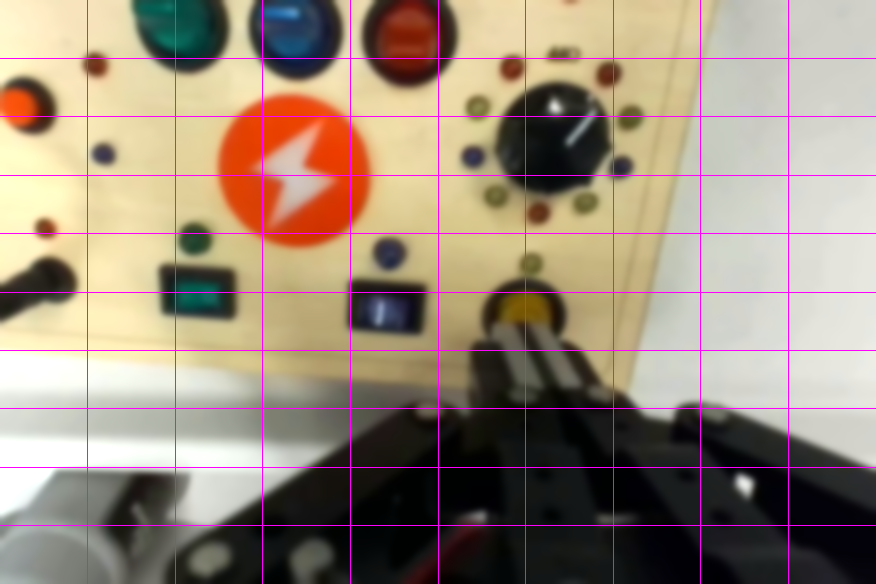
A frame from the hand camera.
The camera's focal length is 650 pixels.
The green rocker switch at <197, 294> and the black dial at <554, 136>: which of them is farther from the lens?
The green rocker switch sits farther back.
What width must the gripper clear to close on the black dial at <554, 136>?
About 25 mm.
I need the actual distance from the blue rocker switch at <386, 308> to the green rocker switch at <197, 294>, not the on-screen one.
Just about 53 mm.
